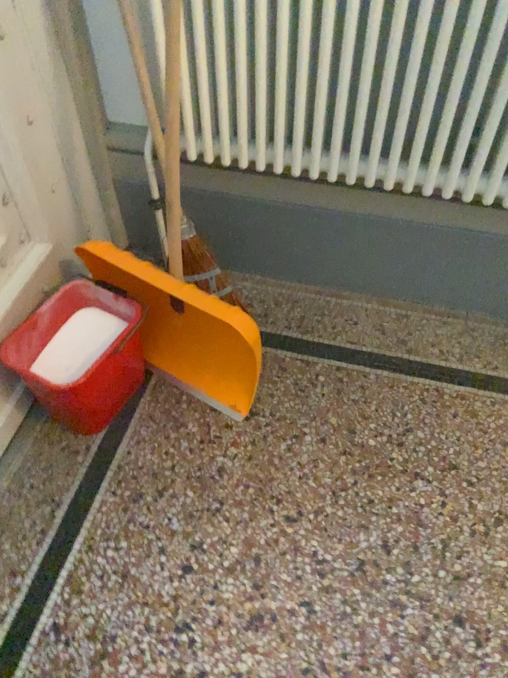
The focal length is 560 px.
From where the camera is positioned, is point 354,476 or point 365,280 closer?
point 354,476

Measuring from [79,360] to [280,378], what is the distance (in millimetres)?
534

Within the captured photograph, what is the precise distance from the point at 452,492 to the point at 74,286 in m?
1.06

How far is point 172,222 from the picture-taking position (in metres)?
1.35

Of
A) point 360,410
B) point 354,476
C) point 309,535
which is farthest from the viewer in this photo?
point 360,410

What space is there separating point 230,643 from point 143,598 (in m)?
0.21

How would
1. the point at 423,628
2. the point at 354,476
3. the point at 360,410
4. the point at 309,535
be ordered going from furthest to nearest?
the point at 360,410 > the point at 354,476 > the point at 309,535 > the point at 423,628

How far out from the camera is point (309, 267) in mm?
1708

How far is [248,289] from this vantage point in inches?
69.1

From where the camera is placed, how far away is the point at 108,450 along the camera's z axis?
4.67 ft

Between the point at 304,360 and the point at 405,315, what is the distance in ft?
1.16

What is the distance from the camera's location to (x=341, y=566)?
4.00ft

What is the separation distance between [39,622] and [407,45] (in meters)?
1.41

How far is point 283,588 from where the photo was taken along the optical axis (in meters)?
1.20

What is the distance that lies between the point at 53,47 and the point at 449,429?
1341mm

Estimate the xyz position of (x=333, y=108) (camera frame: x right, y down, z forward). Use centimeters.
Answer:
(18, -51, 127)

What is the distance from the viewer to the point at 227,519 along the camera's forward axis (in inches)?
51.0

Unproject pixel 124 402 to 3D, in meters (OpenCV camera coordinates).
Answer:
(-0.35, 0.19, 1.51)

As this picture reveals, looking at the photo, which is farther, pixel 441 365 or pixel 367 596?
pixel 441 365

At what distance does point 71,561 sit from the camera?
1244 mm

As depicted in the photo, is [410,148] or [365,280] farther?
[365,280]

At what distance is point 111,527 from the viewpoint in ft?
4.25

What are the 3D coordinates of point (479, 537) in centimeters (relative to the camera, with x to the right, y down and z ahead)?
(50, 46, 125)
